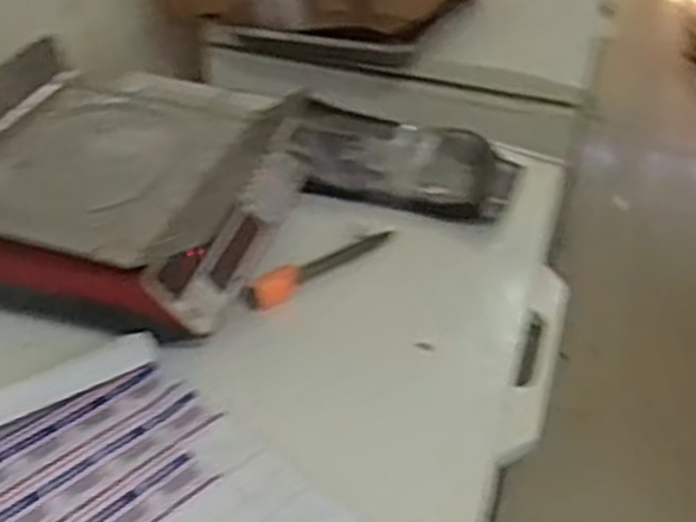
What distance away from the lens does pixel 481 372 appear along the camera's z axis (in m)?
0.945

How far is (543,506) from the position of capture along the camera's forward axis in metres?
2.016

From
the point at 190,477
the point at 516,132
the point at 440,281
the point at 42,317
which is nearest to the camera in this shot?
the point at 190,477

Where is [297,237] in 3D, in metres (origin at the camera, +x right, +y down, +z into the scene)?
(-0.056, -0.026, 1.050)

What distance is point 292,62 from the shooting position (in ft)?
5.242

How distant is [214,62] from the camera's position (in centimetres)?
160.8

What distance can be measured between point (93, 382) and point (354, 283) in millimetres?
303

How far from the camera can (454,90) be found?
1.564 meters

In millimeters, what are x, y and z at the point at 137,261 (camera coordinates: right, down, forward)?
(-196, 0, 883)

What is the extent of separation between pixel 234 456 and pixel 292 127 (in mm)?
537

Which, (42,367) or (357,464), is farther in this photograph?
(42,367)

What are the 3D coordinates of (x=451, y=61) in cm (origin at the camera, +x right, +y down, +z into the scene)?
(16.6, -32.1, 155.2)

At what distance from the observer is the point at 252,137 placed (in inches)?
42.97

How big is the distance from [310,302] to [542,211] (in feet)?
1.177

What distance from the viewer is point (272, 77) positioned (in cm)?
162.0

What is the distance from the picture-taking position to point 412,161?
123.6 cm

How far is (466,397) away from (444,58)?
0.789 metres

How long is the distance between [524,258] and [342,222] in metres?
0.212

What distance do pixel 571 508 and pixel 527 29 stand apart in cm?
97.3

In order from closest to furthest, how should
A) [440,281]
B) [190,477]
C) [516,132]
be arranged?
[190,477] < [440,281] < [516,132]

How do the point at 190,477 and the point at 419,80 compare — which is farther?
the point at 419,80

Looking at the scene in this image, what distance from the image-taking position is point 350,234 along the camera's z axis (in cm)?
108.8
